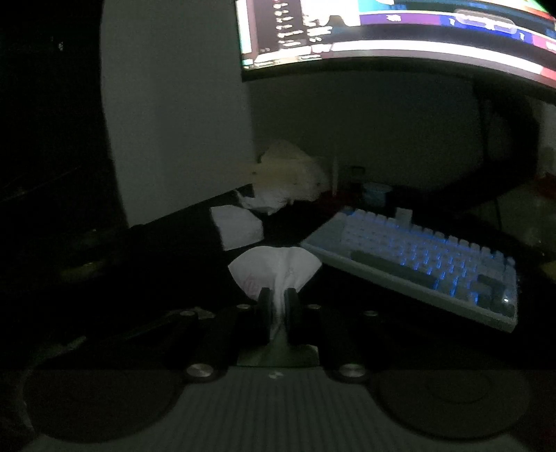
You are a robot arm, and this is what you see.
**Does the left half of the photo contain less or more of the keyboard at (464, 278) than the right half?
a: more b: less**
b

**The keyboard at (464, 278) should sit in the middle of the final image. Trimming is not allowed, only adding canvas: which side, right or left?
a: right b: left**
a

